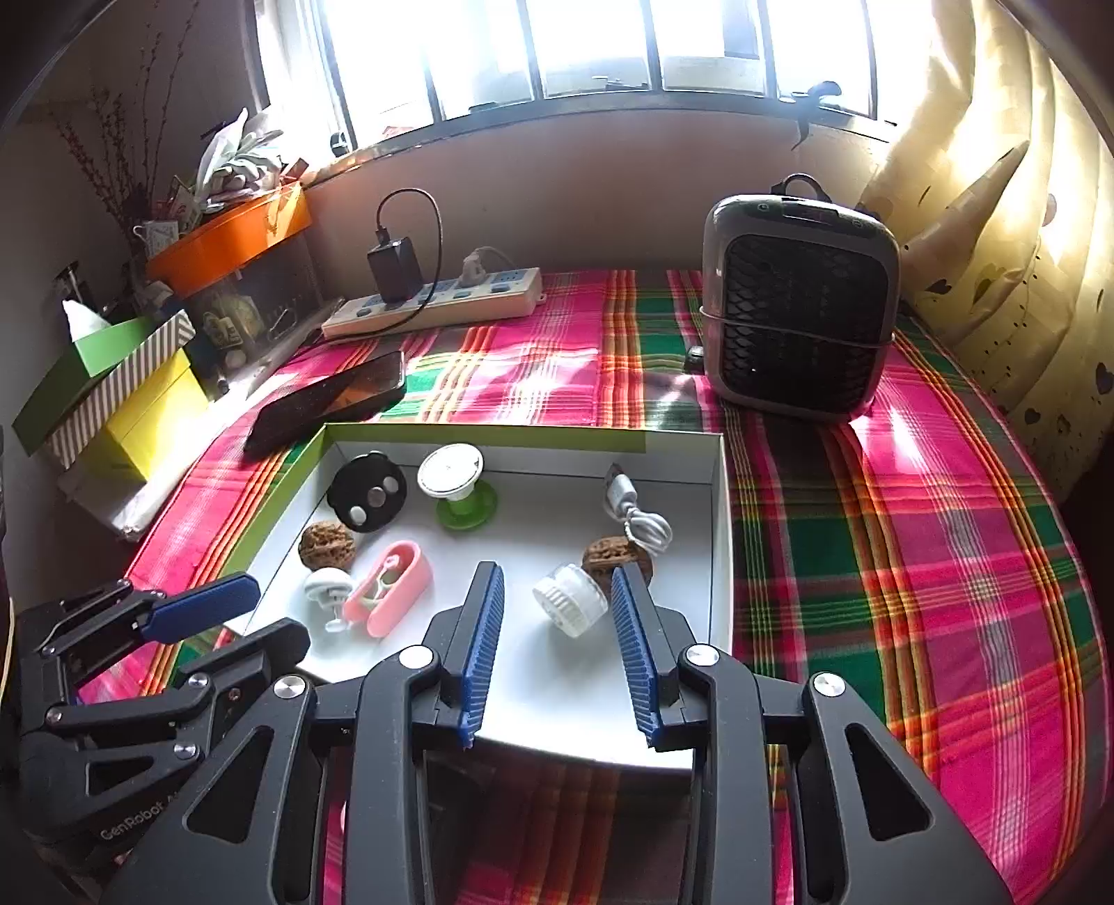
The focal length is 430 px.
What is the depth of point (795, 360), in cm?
21.1
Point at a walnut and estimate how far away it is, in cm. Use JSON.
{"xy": [326, 545], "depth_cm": 19.4}
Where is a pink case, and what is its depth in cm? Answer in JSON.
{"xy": [416, 576], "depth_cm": 19.0}
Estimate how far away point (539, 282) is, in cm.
42.6
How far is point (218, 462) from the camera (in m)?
0.32
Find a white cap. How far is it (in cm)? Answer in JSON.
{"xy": [570, 598], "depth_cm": 15.7}
